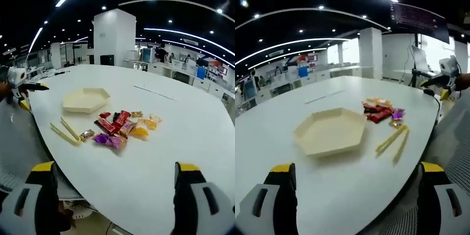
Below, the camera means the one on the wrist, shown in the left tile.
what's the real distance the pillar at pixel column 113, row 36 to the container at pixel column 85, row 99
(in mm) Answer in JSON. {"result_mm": 2999}
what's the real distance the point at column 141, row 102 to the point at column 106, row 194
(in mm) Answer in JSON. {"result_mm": 401}
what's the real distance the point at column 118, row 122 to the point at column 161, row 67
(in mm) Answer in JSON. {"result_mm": 2376}
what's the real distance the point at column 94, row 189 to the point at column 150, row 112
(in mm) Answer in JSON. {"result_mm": 336}
